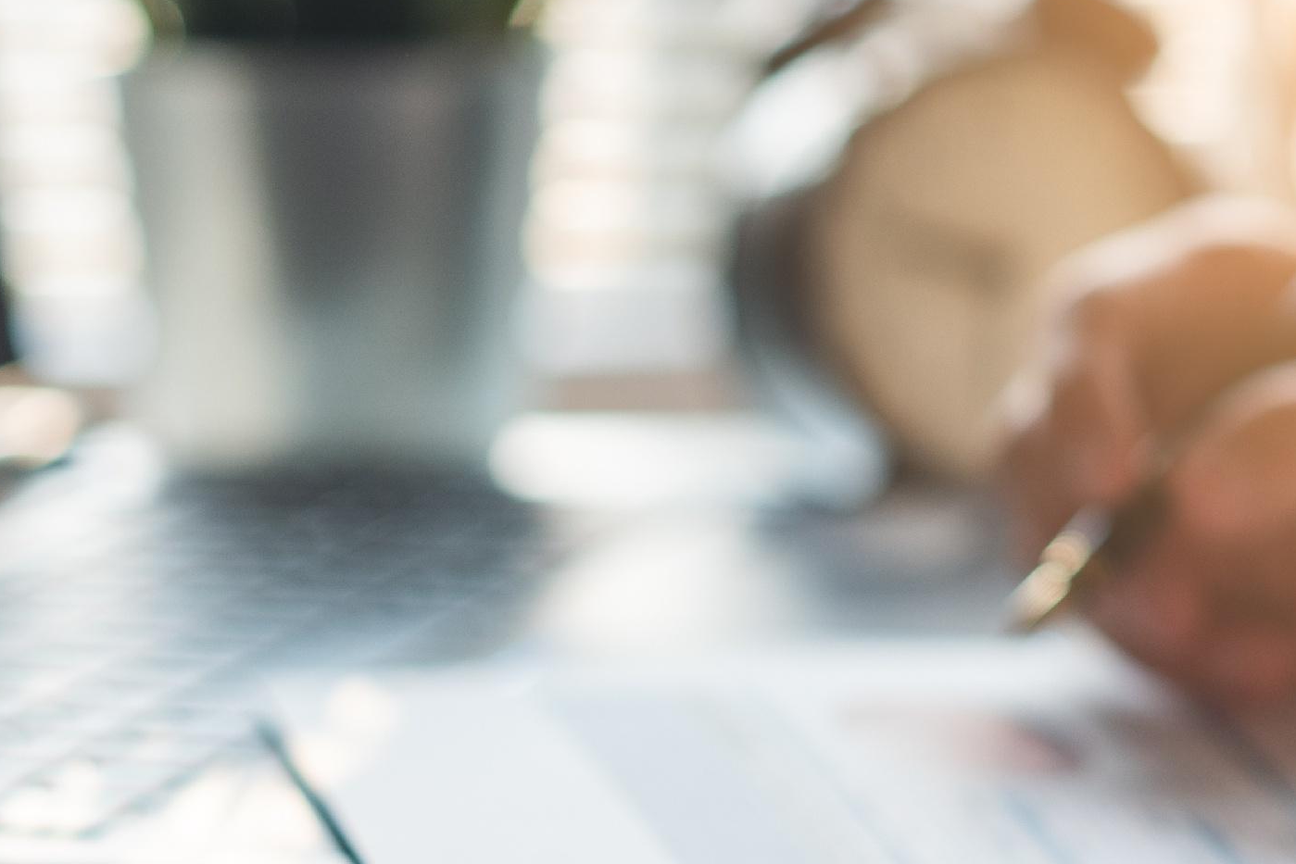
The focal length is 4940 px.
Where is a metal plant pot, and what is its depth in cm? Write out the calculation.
Location: (332, 246)
Endpoints: (291, 461), (372, 50)
Apparent span = sqrt((372 - 291)^2 + (461 - 50)^2) = 419 px
Physical span: about 8.8 cm
Depth = focal length * physical span / apparent span = 4940 * 8.8 / 419 = 103.8 cm
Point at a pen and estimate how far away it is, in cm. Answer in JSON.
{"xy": [1294, 335], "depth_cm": 86.5}
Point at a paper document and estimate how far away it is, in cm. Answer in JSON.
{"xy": [1157, 805], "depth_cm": 72.1}
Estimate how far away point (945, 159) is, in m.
1.069
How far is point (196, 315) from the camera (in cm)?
103.4
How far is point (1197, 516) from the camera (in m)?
0.804
